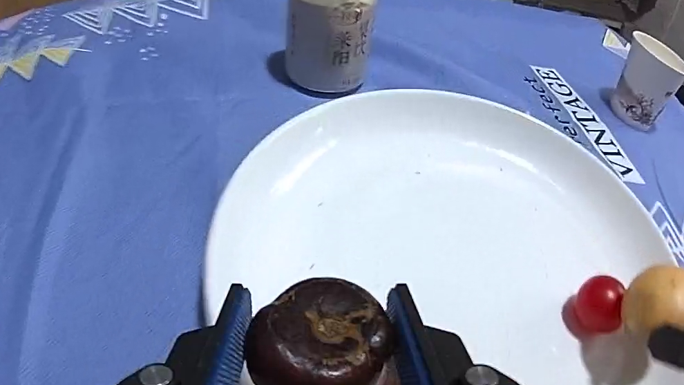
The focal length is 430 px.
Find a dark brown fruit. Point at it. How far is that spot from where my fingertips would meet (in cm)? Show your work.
Where the fingertips would meet: pixel (316, 303), depth ≈ 13.1 cm
Dark brown fruit: pixel (320, 342), depth ≈ 10.4 cm
Ahead = object depth − fingertip depth = 10.4 − 13.1 = -2.7 cm
Right of the fingertips ≈ 0.1 cm
Down from the fingertips ≈ 0.3 cm
Straight-line distance = √(ahead² + right² + down²) = √((-2.7)² + 0.1² + 0.3²) = 2.7 cm
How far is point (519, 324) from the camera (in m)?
0.189
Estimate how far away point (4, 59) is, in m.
0.326
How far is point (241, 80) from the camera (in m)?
0.322
